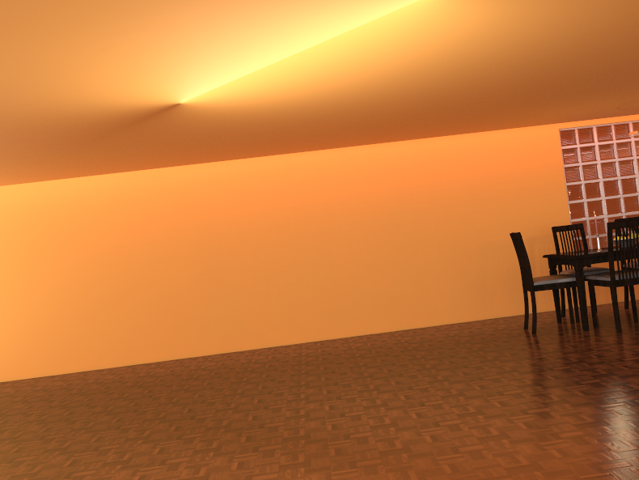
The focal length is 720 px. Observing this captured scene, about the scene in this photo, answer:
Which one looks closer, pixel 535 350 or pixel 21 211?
pixel 535 350

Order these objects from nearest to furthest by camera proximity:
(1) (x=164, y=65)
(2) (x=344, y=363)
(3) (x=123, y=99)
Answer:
(1) (x=164, y=65) → (3) (x=123, y=99) → (2) (x=344, y=363)

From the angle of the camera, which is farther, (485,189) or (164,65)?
(485,189)

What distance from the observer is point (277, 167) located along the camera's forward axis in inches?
264

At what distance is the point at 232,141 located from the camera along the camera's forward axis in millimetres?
5237

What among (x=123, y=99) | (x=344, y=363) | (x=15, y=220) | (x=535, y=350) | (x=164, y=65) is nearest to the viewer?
(x=164, y=65)

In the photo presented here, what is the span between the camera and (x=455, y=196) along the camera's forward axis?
6740 millimetres

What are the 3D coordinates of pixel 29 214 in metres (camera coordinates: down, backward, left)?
(-0.23, -6.67, 2.65)

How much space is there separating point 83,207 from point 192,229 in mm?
1004

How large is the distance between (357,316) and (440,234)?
1.10 metres

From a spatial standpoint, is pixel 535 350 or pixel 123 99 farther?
pixel 535 350

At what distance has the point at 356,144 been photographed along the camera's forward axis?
6.19 meters

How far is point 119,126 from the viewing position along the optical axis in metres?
4.22

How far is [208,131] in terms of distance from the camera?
186 inches

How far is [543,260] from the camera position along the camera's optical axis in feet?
22.1

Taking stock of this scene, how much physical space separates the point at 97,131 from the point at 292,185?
8.68ft

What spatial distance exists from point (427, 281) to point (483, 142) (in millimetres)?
1427

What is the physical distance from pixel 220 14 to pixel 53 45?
632 millimetres

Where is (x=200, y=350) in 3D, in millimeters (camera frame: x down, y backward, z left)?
(1020, -6686, 1097)

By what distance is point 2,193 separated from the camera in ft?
21.9

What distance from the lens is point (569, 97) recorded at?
16.4 ft

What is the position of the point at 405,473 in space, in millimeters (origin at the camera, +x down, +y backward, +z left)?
(879, -2712, -326)

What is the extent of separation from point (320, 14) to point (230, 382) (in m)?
3.19
